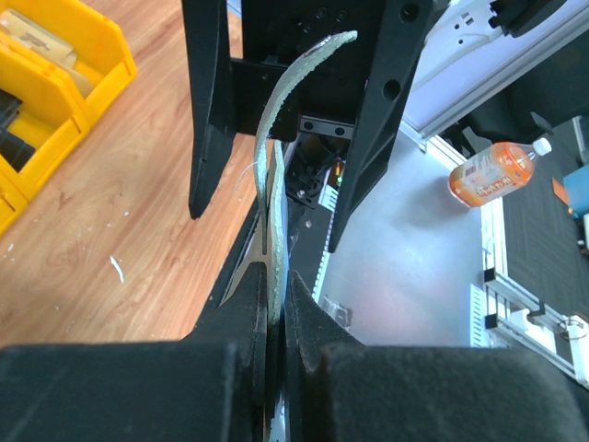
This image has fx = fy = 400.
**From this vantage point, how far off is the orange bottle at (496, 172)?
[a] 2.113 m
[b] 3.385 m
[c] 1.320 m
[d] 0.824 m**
[d]

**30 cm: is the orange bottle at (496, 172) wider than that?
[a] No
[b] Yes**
[a]

